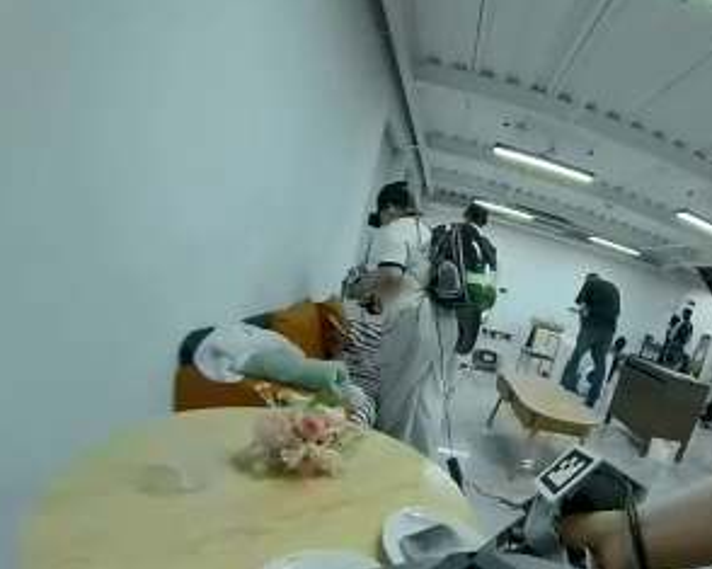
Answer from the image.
<question>From where the camera stands, is the spot at pixel column 500, row 451 or the spot at pixel column 175, row 374 closer?</question>
<answer>the spot at pixel column 175, row 374</answer>
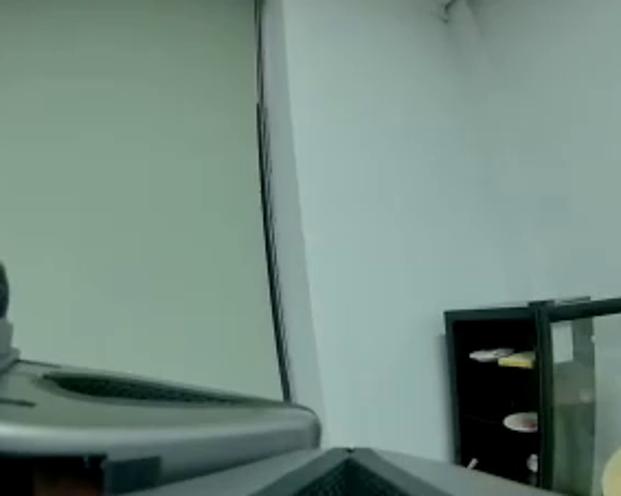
<question>From where the camera stands, is the spot at pixel column 233, row 132 or the spot at pixel column 492, row 58 closer?</question>
<answer>the spot at pixel column 233, row 132</answer>
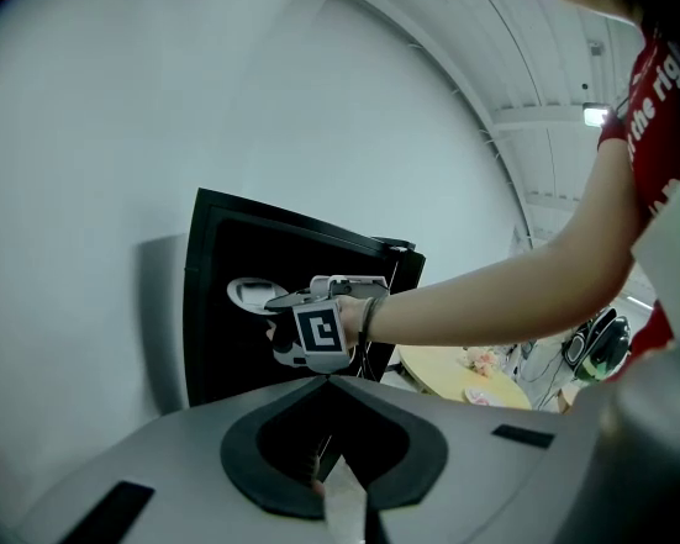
<question>From where the camera stands, is the spot at pixel column 307, row 230 or the spot at pixel column 409, row 311 closer?</question>
<answer>the spot at pixel column 409, row 311</answer>
